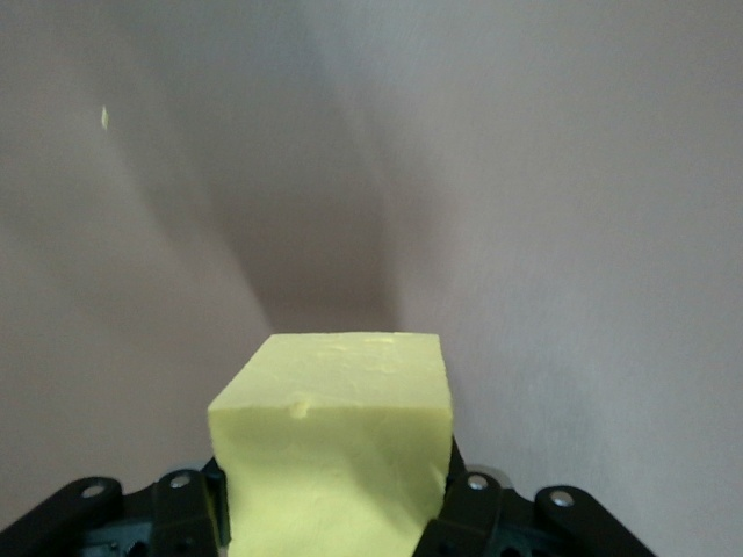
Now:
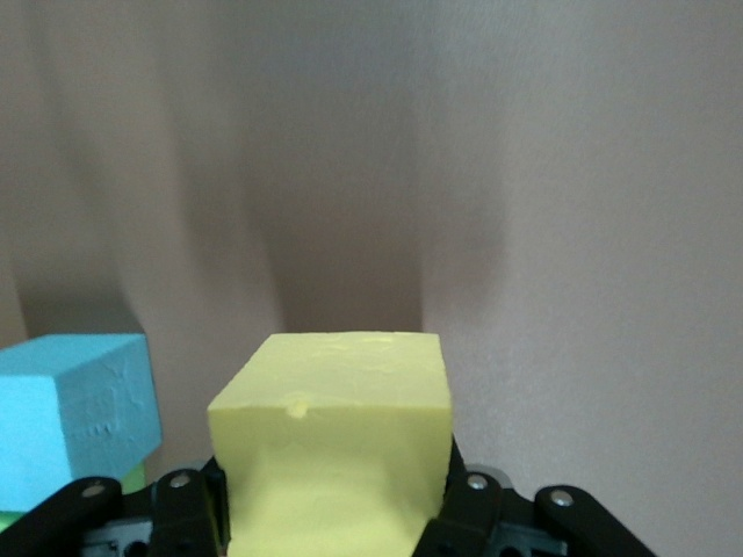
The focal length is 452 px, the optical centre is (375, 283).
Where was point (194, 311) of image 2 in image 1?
hidden
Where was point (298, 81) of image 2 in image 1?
[194, 372]
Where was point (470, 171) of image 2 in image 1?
hidden
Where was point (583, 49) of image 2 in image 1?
[389, 300]
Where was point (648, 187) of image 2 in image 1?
[475, 380]
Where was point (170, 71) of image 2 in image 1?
[101, 388]
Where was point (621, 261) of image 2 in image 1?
[477, 434]
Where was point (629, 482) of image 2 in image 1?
out of view
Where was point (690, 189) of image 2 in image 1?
[507, 373]
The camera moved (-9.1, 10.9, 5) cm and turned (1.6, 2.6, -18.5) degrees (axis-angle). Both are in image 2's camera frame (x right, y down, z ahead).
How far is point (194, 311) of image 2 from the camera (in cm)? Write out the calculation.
Match in image 1: hidden, so can't triangulate
Depth ≈ 22.4 cm
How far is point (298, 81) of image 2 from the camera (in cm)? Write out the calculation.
Match in image 1: (194, 372)
Lens distortion: small
With the camera's turn undone = (194, 372) rotated by (-1.6, -2.6, 18.5) degrees = (148, 320)
Disparity in y = 320 - 81 = 239 px
Pixels from centre = 320 - 283 = 37 px
Depth = (focal length × move down - pixels from centre × move ahead) / disparity = (452 × 10.9 - 37 × 5) / 239 = (4926.8 - 185) / 239 = 4741.8 / 239 = 19.8 cm
